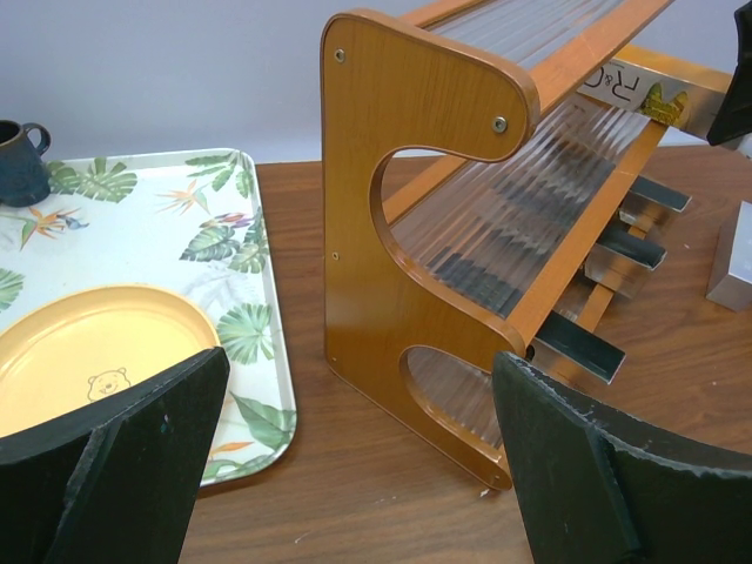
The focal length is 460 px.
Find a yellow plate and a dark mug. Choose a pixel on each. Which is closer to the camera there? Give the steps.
Yellow plate: pixel (95, 341), depth ~ 41.4 cm
Dark mug: pixel (25, 176), depth ~ 51.5 cm
Comparison: 41.4 < 51.5
Closer to the camera: yellow plate
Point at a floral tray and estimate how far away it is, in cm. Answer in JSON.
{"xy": [166, 220], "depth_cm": 53.8}
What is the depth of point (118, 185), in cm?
57.4
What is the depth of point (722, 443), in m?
0.414
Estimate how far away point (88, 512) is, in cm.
7.6
